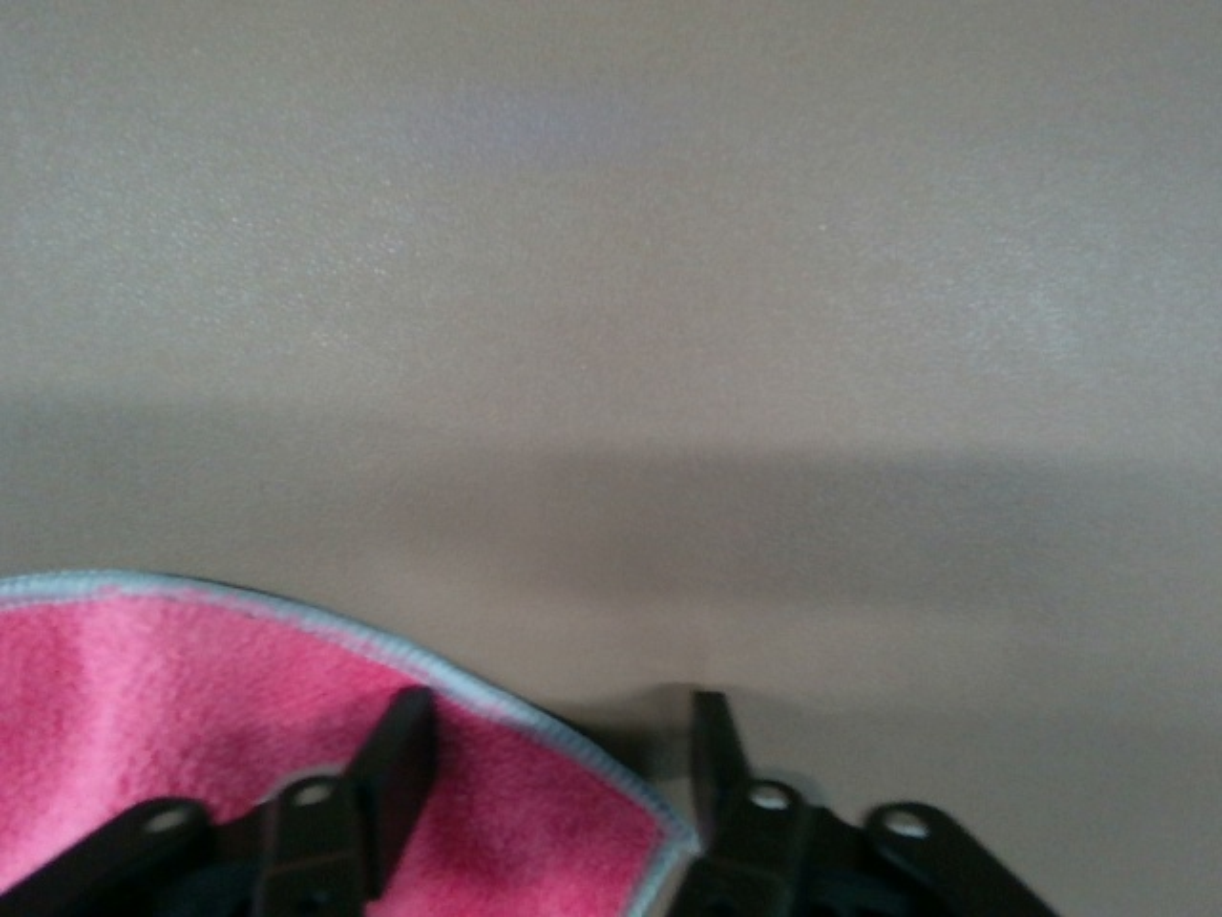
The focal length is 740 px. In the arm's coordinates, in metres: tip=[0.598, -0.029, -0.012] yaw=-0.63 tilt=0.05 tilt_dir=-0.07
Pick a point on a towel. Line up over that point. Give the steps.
Towel: pixel (149, 686)
Where the gripper would land: (567, 730)
Error right in the picture ≈ -0.081 m
Error up in the picture ≈ 0.018 m
Picture right, in the arm's axes = (cos(yaw), sin(yaw)) = (cos(-0.63), sin(-0.63)) = (0.808, -0.589)
Picture up, in the arm's axes = (-sin(yaw), cos(yaw)) = (0.589, 0.808)
Move = error right × picture right + error up × picture up = -0.081 × (0.808, -0.589) + 0.018 × (0.589, 0.808) = (-0.055, 0.062) m
Goal = tip + move = (0.598, -0.029) + (-0.055, 0.062) = (0.543, 0.033) m
Distance to move = √((-0.055)² + 0.062²) = 0.083 m
Lined up before moving (within 0.02 m)? 0.083 ≥ 0.02, so no
